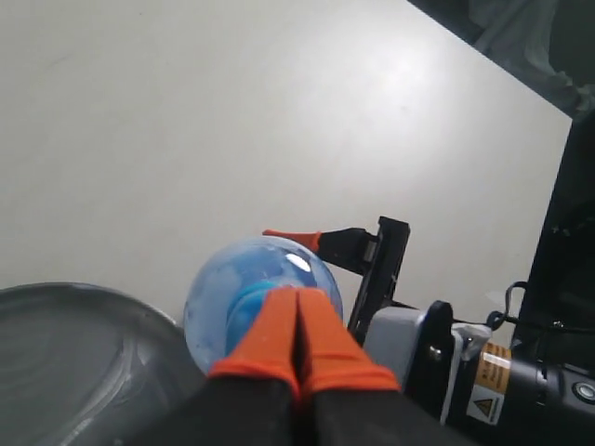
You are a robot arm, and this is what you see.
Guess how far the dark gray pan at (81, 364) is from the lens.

35.4 cm.

